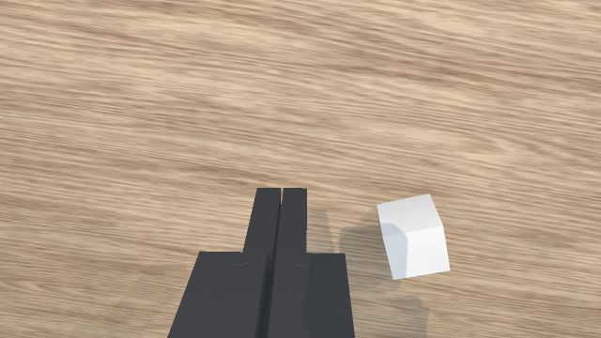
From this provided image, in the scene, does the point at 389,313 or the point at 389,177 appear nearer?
the point at 389,177

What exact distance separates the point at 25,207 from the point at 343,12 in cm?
24.0

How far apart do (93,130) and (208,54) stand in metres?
0.09

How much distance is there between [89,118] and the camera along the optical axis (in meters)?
0.23

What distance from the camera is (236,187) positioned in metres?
0.24

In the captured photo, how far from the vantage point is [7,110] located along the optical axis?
0.746 feet

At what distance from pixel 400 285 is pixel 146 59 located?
0.710ft

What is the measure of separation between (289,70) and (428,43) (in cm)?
7.1

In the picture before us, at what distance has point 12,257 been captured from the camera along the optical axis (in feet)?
0.93

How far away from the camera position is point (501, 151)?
21.9 centimetres

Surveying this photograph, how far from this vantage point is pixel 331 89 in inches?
8.22

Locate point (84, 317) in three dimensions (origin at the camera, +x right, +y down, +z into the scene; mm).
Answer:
(-172, 118, 310)

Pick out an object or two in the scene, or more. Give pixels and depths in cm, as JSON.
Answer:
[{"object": "cube", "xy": [413, 237], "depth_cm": 21.2}]

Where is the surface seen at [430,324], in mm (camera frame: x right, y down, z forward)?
(96, 115, 288)

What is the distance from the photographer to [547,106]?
0.674 ft

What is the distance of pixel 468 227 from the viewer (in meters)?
0.24

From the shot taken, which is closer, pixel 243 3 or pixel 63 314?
pixel 243 3

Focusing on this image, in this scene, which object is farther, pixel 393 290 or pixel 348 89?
pixel 393 290
